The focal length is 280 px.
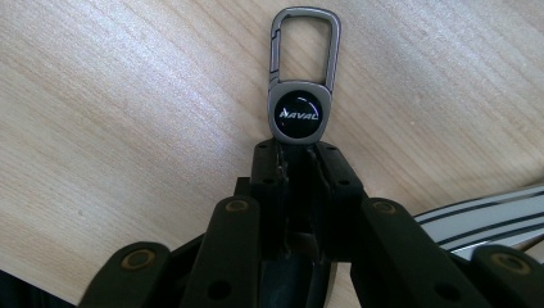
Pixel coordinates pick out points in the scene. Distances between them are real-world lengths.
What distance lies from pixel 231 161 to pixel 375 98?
57 mm

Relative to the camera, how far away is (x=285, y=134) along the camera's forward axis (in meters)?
0.08

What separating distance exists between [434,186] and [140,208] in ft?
0.40

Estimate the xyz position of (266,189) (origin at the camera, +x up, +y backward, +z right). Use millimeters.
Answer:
(-9, -72, -1)

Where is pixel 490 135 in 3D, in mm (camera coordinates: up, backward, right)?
(7, -103, 82)

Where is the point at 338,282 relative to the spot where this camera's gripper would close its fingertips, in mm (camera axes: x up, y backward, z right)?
(-52, -19, 23)

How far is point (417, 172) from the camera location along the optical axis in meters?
0.11

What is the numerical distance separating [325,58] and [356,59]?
10 millimetres

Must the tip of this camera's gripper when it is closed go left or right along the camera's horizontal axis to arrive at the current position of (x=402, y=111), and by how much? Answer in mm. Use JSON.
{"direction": "right", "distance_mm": 38}

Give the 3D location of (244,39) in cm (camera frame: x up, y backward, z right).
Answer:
(3.8, -9.1, -0.9)

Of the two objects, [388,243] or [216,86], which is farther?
[216,86]

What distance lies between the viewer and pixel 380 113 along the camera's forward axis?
3.94 inches

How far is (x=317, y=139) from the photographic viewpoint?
0.276 ft

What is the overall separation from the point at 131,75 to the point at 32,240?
90mm

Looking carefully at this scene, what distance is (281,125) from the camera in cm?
8.2

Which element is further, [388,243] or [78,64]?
[78,64]

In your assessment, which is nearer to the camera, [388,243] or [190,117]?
[388,243]

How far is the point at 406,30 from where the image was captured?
8.9 centimetres

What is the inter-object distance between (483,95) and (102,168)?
0.14 meters

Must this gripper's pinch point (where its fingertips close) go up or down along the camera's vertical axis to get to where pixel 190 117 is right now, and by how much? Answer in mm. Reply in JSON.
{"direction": "up", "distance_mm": 22}

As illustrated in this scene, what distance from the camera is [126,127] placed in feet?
0.34

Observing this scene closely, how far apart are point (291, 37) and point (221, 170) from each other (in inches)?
2.15

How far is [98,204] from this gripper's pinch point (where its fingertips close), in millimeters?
82

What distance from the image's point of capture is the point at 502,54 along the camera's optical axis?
0.302 ft

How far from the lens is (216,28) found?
90 millimetres
